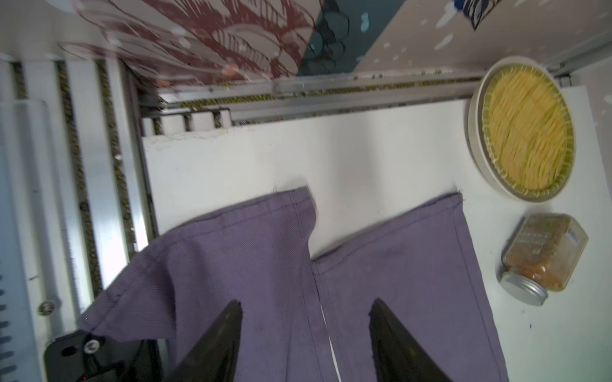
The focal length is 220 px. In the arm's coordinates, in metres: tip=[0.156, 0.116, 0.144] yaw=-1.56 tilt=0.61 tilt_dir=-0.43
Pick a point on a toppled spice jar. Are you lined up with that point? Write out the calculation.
Toppled spice jar: at (540, 258)
Spot straight below the gripper: (267, 248)
Error right in the image ≈ 0.333 m
Error up in the image ≈ -0.021 m
Image right, in the arm's axes = (cos(yaw), sin(yaw)) = (cos(-1.56), sin(-1.56)) = (0.011, -1.000)
Image up, in the arm's axes = (-sin(yaw), cos(yaw)) = (1.000, 0.011)
Move = error right × image right + error up × image up = 0.333 × (0.011, -1.000) + (-0.021) × (1.000, 0.011) = (-0.017, -0.333) m
Goal = tip + move = (0.156, 0.116) + (-0.017, -0.333) = (0.139, -0.217) m
Distance to move = √((-0.017)² + (-0.333)²) = 0.333 m
Lined up (within 0.02 m)? 0.333 ≥ 0.02, so no
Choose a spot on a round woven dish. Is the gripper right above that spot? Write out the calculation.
Round woven dish: at (519, 120)
Spot straight below the gripper: (267, 248)
Error right in the image ≈ 0.368 m
Error up in the image ≈ 0.159 m
Image right, in the arm's axes = (cos(yaw), sin(yaw)) = (cos(-1.56), sin(-1.56)) = (0.011, -1.000)
Image up, in the arm's axes = (-sin(yaw), cos(yaw)) = (1.000, 0.011)
Move = error right × image right + error up × image up = 0.368 × (0.011, -1.000) + 0.159 × (1.000, 0.011) = (0.163, -0.366) m
Goal = tip + move = (0.156, 0.116) + (0.163, -0.366) = (0.319, -0.250) m
Distance to move = √(0.163² + (-0.366)²) = 0.401 m
Lined up (within 0.02 m)? 0.401 ≥ 0.02, so no
